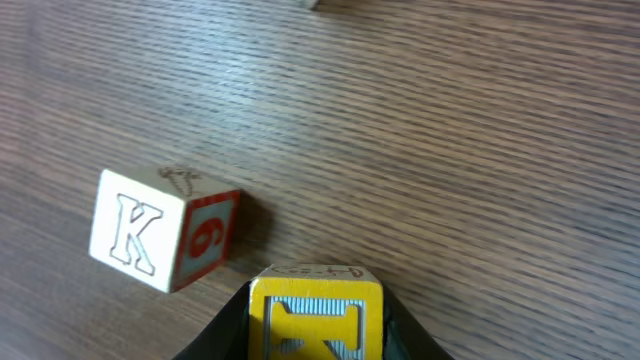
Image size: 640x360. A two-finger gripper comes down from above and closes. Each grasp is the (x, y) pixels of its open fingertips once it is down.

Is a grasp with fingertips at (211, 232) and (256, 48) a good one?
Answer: No

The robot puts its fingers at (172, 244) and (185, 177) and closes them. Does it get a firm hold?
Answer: No

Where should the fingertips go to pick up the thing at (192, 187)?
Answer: [[140, 287], [172, 108]]

